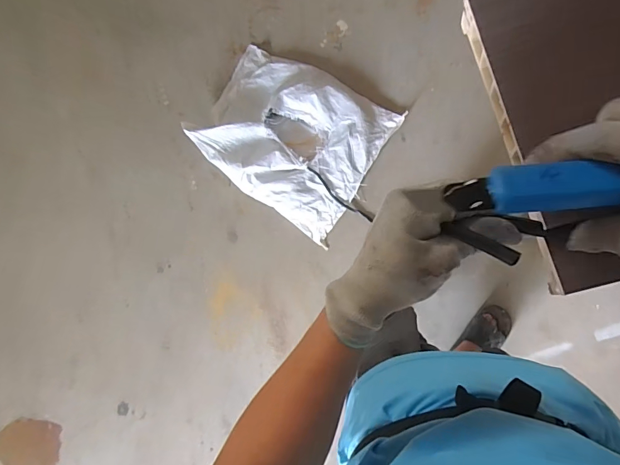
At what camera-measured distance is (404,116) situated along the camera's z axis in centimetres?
124.5

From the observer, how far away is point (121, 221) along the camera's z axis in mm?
1558

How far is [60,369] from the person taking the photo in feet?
5.448

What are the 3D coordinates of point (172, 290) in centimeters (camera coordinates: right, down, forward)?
(-46.7, 19.6, 147.9)

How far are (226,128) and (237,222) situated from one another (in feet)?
1.000

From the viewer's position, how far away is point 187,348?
1490 millimetres

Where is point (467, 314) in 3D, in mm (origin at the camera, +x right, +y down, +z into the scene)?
(473, 245, 1189)

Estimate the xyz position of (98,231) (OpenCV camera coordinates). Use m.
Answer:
(-0.764, -0.006, 1.584)

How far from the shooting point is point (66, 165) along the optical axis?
5.196ft

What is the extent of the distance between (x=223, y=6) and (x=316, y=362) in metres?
1.470

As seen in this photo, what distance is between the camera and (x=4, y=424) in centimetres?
181.2

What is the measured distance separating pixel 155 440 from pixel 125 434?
0.376 feet

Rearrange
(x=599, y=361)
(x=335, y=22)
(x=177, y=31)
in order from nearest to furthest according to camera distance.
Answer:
(x=599, y=361) → (x=335, y=22) → (x=177, y=31)

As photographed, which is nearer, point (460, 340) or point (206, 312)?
point (460, 340)

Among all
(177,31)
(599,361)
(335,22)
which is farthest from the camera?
(177,31)

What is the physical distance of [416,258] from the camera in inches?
10.41

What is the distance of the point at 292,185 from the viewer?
4.350 feet

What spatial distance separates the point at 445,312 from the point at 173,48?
1.285 metres

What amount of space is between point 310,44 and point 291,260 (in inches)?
28.52

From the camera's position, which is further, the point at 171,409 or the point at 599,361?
the point at 171,409

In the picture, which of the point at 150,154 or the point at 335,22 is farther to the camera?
the point at 150,154

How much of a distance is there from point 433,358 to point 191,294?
3.700ft

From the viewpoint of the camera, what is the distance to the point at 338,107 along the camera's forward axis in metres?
1.270
